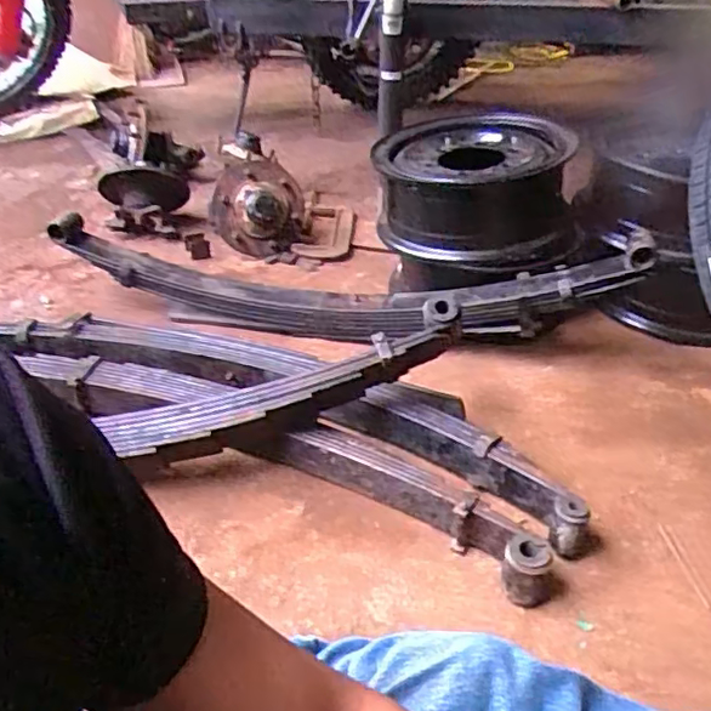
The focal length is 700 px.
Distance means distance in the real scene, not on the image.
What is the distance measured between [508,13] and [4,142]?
71.57 inches

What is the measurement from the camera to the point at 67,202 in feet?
6.437

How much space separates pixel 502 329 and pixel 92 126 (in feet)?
6.112

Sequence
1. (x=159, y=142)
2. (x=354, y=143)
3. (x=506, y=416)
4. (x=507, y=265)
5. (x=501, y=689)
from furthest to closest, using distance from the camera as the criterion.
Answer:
(x=354, y=143) > (x=159, y=142) > (x=507, y=265) > (x=506, y=416) > (x=501, y=689)

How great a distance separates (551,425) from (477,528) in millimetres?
319

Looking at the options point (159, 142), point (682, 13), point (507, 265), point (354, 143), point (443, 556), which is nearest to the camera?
point (443, 556)

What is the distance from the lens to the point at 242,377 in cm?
125.6

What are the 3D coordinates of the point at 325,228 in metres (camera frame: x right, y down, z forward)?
(-0.083, -0.353, 1.948)

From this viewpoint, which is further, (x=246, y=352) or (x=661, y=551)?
(x=246, y=352)

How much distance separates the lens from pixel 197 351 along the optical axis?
4.284ft

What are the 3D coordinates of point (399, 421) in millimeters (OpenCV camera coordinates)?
(73, 109, 1158)

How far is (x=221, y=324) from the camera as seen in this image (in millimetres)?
1517

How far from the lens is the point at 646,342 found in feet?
4.801

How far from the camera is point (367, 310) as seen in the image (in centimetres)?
142.0

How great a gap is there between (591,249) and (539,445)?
438 millimetres

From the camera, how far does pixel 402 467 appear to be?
1.070 m

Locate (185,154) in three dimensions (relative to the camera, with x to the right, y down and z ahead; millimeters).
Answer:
(-494, -582, 2030)

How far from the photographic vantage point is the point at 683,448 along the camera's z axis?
1.205m

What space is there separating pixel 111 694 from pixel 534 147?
1397 mm

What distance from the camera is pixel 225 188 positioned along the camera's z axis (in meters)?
1.757

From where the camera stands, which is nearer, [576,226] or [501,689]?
[501,689]

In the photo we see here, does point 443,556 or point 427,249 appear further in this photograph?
point 427,249

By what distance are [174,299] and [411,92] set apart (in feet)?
5.323
